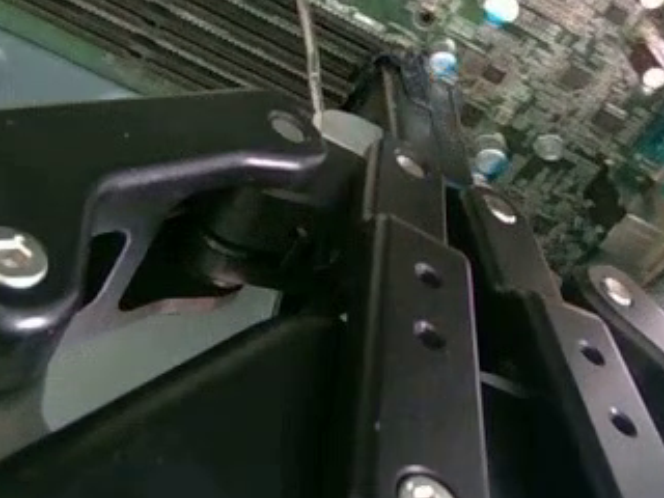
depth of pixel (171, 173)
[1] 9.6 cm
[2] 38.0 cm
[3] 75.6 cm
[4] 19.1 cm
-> [1] 9.6 cm
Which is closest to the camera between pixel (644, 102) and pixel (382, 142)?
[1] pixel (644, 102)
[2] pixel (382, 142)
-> [2] pixel (382, 142)
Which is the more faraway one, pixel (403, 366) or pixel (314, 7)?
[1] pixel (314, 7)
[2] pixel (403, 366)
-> [1] pixel (314, 7)
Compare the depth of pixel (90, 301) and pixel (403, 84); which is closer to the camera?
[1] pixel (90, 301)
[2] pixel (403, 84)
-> [1] pixel (90, 301)
